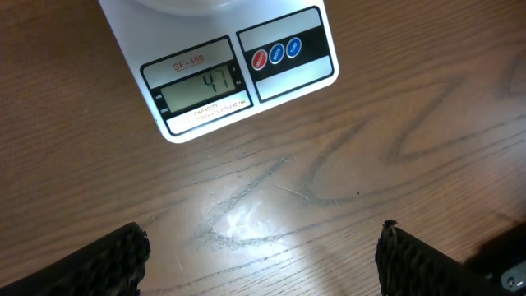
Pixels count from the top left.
the scale at 288,57 lateral side vs the fingertips = right
the display at 206,85 sideways distance from gripper (centimeters; positive means left) = +4.2
wrist image vertical delta from the gripper axis to the display at 206,85 (centimeters; positive means down) = -2.7
fingertip plane to the display at 206,85 (centimeters) = 12.7
